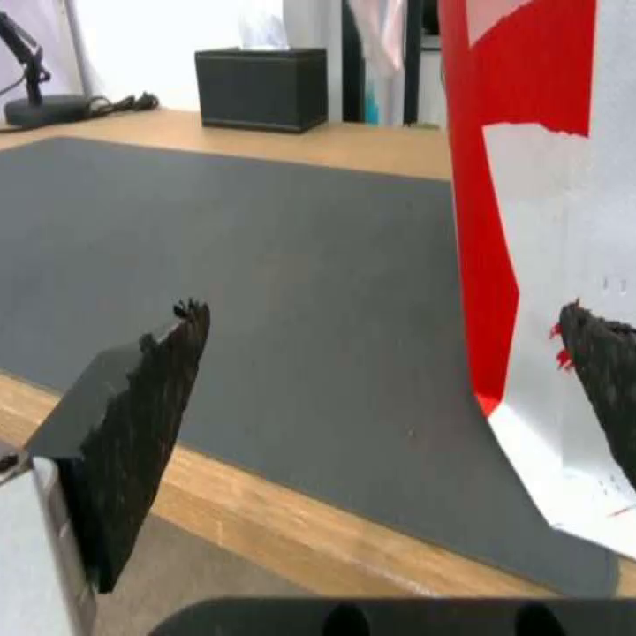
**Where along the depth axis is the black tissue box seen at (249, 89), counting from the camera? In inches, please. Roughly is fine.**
29 inches

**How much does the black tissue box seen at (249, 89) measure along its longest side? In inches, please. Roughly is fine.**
9 inches

